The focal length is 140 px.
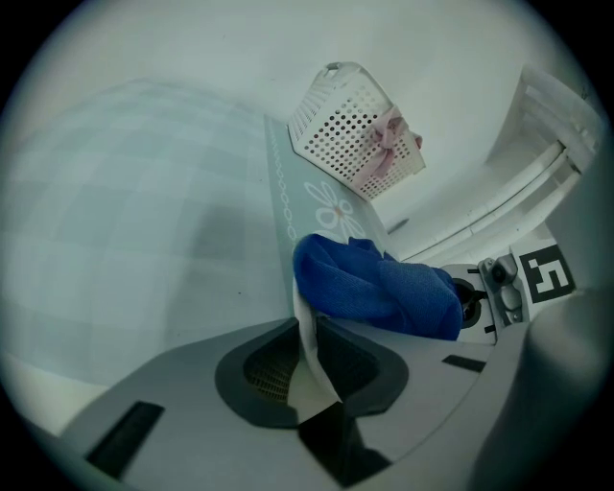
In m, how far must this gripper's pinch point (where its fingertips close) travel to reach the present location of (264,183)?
0.155

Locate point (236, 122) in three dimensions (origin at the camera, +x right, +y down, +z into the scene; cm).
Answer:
(-13.5, -23.8, 20.9)

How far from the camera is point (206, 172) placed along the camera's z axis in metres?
0.121

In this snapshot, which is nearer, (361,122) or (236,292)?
(236,292)

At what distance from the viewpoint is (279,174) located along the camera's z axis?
0.198 meters

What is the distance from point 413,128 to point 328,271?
71.3 cm

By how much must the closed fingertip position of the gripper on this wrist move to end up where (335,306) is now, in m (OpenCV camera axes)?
(0.014, -0.005, 0.000)

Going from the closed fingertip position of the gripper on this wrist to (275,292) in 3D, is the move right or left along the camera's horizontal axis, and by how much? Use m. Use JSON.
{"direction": "left", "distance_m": 0.033}

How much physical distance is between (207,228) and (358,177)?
31.2 centimetres

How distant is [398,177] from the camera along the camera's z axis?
360 mm

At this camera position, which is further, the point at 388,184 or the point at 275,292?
the point at 388,184

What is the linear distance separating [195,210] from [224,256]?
4.7 centimetres

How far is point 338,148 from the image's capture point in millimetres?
275

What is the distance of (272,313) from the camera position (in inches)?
3.94

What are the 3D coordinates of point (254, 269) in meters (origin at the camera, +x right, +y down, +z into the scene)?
(-0.041, 0.018, 0.108)

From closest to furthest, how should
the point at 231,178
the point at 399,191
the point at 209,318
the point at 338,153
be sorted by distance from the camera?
the point at 209,318, the point at 231,178, the point at 338,153, the point at 399,191

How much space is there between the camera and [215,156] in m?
0.138

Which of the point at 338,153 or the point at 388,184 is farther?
the point at 388,184

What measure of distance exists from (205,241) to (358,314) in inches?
5.16

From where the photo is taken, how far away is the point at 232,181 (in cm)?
13.6

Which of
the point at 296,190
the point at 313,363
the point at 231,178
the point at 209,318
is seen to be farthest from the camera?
the point at 296,190

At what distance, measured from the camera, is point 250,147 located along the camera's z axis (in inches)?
7.55

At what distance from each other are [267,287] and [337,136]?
308 millimetres

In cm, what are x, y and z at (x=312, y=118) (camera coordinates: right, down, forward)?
(1.0, -25.0, 22.7)

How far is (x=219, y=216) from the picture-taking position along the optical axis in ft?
0.360

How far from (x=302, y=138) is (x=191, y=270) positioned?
0.299 meters

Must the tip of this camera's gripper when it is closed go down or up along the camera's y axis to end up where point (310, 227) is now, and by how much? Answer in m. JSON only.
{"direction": "up", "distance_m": 0.077}
